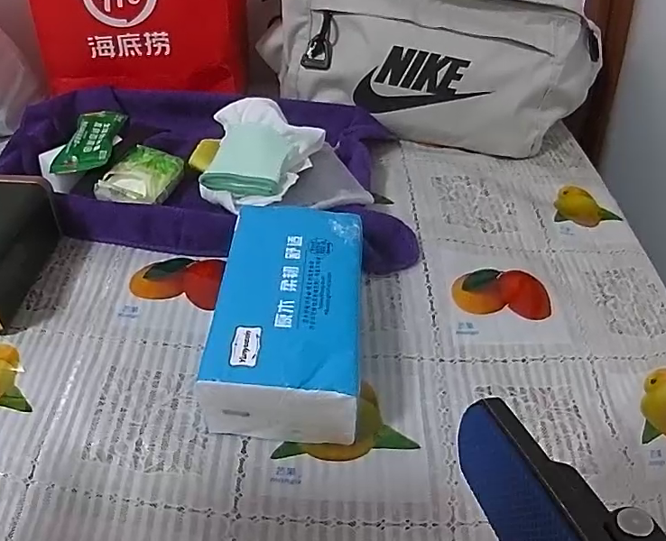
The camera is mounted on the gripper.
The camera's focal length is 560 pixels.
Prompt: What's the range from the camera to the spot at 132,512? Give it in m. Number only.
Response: 0.276

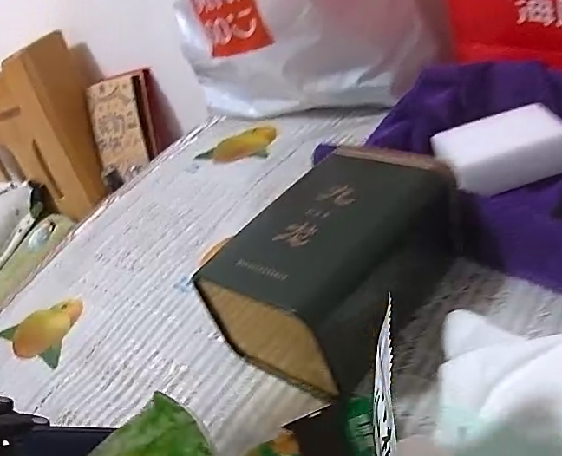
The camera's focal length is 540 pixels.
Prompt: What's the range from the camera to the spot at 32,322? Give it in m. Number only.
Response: 0.387

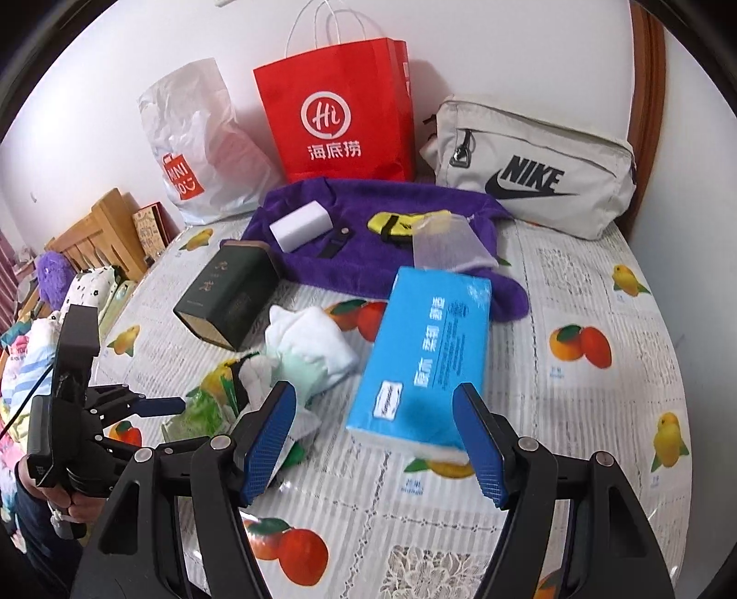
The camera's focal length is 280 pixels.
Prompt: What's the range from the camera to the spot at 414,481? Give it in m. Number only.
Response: 0.193

